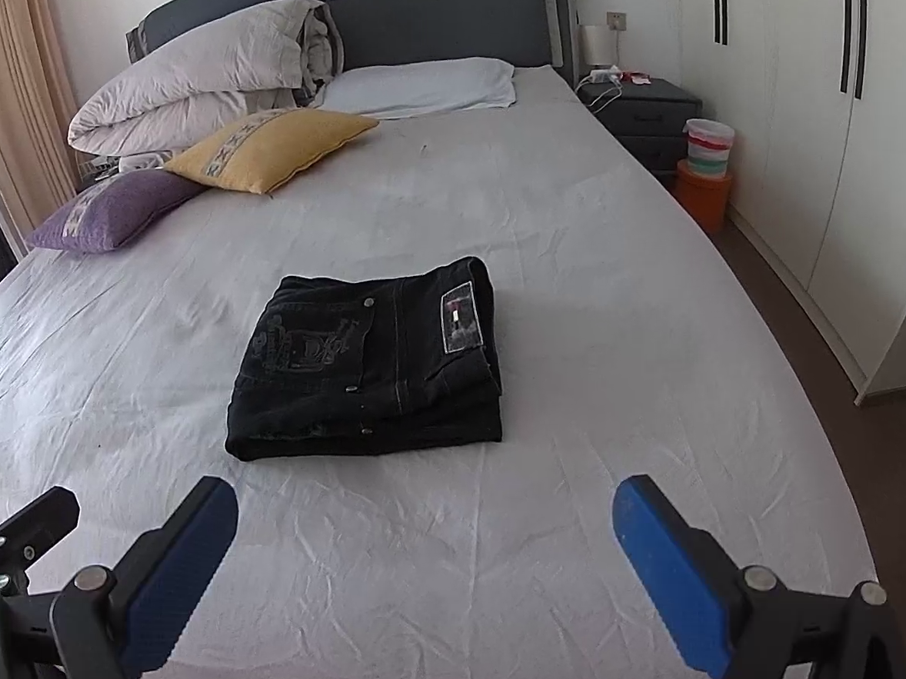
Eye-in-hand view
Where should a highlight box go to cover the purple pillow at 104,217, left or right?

left

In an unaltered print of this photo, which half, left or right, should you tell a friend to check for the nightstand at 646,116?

right

